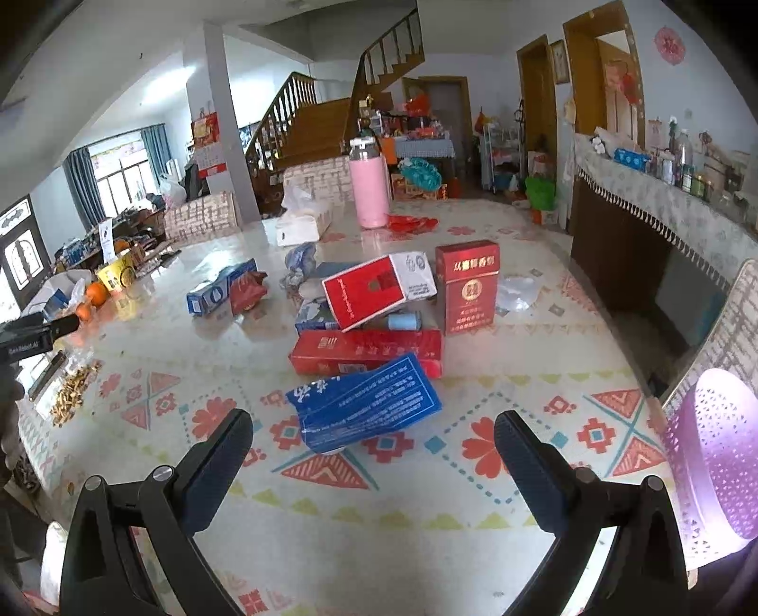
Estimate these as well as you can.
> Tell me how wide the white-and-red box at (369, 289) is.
About 4 centimetres
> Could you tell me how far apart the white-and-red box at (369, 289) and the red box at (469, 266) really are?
About 9 centimetres
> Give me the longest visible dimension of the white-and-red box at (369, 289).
About 10 centimetres
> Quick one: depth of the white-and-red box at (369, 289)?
About 24 centimetres
